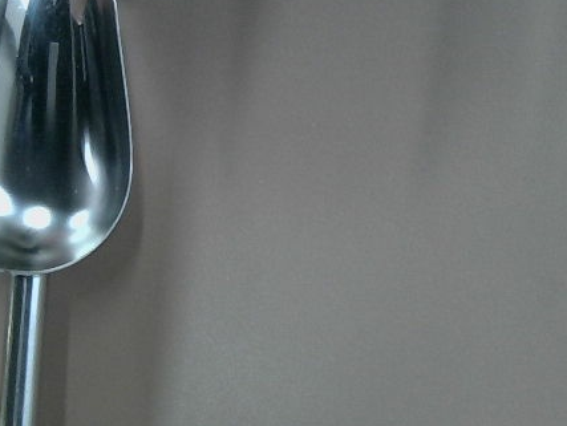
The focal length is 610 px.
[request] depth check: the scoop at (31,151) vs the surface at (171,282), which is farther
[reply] The surface at (171,282)
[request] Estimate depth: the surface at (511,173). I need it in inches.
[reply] 12.9 in
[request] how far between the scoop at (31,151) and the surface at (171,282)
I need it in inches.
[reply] 4.0 in
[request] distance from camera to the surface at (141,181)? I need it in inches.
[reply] 12.7 in
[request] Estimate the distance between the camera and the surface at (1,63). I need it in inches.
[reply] 11.3 in
